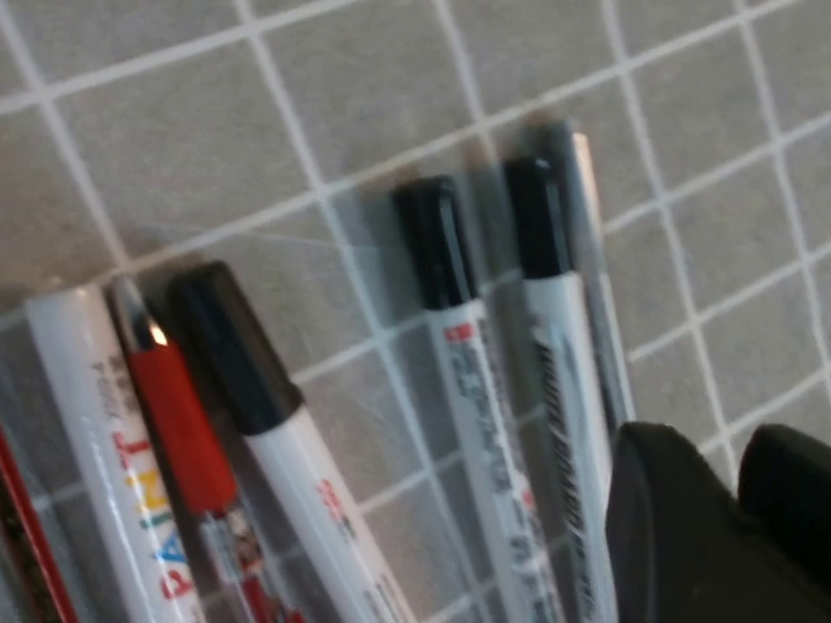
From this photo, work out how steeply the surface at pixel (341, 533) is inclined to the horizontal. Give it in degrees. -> 9°
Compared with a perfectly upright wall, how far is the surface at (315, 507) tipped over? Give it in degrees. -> 76°
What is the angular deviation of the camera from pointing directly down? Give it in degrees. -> 25°
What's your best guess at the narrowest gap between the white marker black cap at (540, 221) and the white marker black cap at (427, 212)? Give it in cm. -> 1.6 cm
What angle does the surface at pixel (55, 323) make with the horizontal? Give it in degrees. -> 11°
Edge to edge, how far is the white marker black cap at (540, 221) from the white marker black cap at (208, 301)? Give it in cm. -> 6.5 cm
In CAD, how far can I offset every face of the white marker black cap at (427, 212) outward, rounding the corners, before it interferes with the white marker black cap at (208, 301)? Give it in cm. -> 3.8 cm
